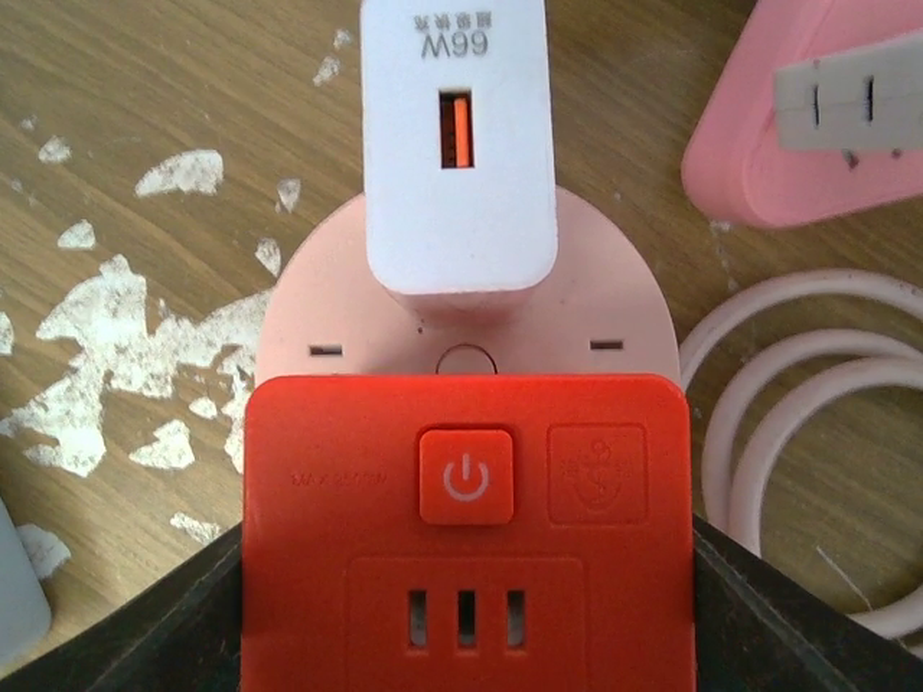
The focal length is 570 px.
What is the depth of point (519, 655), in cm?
7.1
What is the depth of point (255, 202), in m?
0.164
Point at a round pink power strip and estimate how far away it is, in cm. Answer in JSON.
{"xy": [597, 317], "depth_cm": 13.3}
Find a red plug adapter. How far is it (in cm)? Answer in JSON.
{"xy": [469, 532], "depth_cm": 7.3}
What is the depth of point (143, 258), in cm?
16.3
